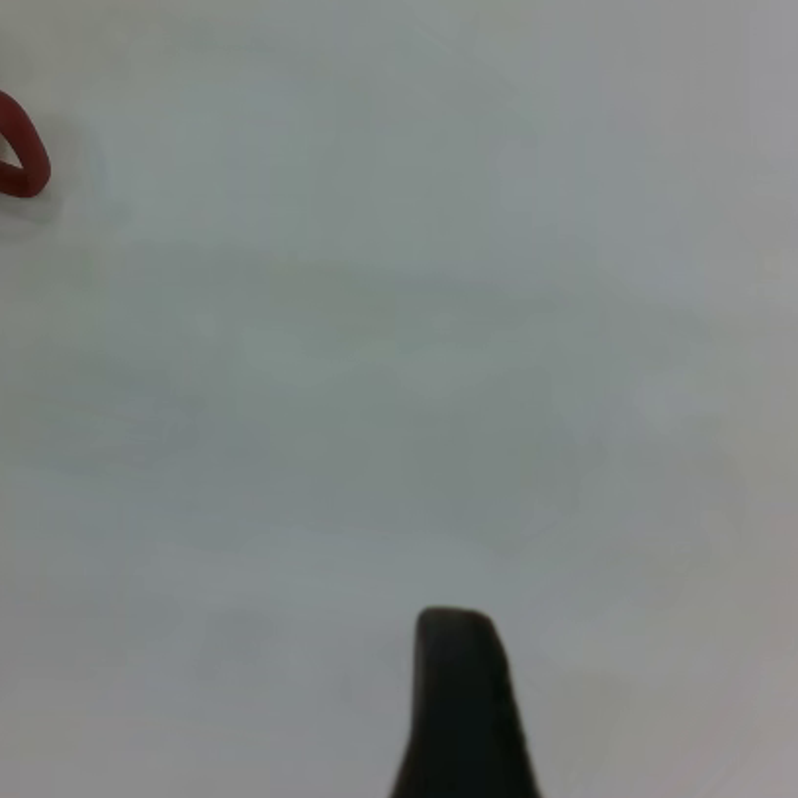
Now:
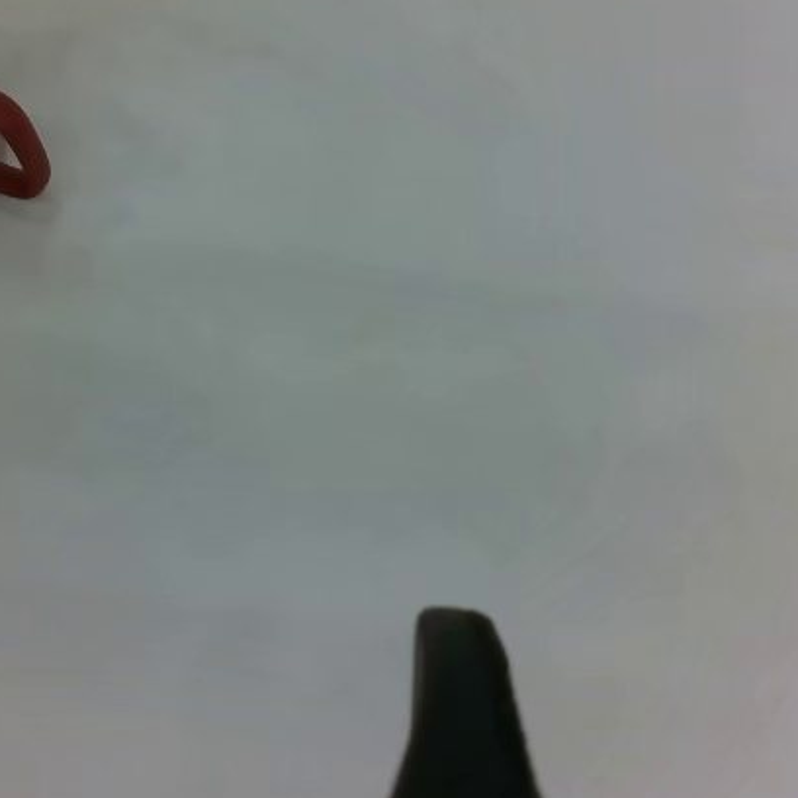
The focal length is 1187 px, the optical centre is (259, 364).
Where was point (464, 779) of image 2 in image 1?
on the gripper
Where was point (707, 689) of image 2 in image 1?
[704, 690]
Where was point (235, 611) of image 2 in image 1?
[234, 610]
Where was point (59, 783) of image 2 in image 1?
[58, 782]
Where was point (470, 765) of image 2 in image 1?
on the gripper
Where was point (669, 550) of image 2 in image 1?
[668, 551]
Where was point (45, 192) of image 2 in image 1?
[45, 191]
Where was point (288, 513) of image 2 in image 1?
[287, 513]
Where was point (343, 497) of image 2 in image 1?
[342, 497]
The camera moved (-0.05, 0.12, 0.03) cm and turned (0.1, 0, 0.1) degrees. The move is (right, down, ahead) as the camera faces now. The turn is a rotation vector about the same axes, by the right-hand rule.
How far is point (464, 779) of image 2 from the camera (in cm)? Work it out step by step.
Same point in image 1: it moves with the camera, so can't triangulate
Depth ≈ 9.3 cm
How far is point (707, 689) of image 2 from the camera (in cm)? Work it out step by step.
Same point in image 1: (704, 690)
Lens distortion: small
With the camera's turn undone = (704, 690) rotated by (-0.1, 0, -0.1) degrees = (705, 691)
Shift in x = 705 − 707 = -2 px, too small to triangulate
Depth ≈ 46.3 cm
